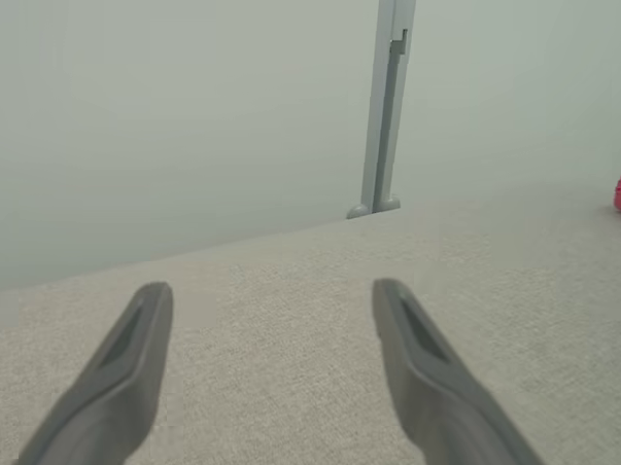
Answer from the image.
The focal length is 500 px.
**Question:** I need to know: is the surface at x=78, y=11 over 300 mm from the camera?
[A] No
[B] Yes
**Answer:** [B]

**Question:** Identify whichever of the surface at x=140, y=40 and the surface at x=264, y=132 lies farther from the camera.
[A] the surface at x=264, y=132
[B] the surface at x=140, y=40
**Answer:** [A]

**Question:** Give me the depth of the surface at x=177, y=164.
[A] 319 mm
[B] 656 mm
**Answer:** [B]

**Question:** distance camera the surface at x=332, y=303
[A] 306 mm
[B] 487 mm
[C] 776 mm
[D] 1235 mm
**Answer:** [A]

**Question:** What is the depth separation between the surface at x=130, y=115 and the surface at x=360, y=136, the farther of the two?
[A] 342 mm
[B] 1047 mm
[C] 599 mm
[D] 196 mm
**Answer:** [D]

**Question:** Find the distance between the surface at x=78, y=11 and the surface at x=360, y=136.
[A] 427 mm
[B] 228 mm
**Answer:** [A]

